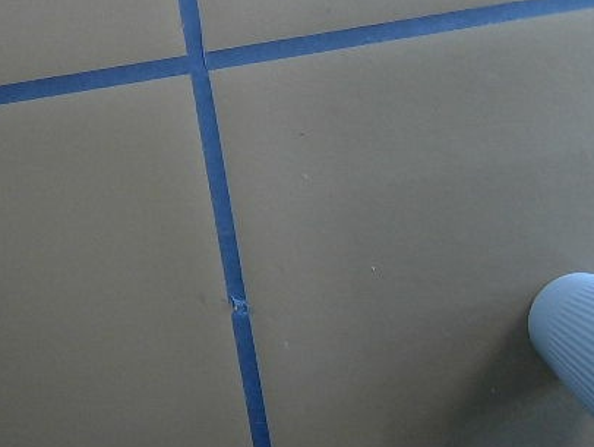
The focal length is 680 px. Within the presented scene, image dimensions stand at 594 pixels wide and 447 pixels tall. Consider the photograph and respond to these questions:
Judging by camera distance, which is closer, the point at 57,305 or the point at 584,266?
the point at 57,305

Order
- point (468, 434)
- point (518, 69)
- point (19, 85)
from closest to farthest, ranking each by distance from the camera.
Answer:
point (19, 85)
point (518, 69)
point (468, 434)

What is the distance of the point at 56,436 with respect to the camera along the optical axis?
1.225ft

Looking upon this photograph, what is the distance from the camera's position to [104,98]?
1.151 ft

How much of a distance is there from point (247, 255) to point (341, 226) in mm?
54

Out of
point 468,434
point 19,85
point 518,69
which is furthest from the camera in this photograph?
point 468,434

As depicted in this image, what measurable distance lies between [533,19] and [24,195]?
0.29 m

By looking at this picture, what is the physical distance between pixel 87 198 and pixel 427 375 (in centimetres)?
21.3

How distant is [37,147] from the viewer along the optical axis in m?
0.35

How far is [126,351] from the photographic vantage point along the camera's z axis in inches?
14.64

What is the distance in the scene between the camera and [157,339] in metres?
0.37

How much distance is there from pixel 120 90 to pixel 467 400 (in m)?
0.26

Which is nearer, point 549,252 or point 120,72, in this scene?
point 120,72

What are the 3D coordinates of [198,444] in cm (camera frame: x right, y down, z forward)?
(-5.5, 12.3, 38.5)

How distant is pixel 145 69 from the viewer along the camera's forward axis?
1.153 ft

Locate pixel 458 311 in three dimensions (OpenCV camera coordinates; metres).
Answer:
(0.089, 0.048, 0.393)

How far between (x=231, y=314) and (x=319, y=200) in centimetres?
7.9

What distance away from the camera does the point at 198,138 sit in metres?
0.36

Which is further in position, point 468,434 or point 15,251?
point 468,434

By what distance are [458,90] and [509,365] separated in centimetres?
15.7

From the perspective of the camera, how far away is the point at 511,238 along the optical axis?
0.39 metres

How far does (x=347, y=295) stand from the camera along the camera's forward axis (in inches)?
15.10

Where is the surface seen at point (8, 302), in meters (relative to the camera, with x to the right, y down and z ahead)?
(-0.156, 0.043, 0.359)
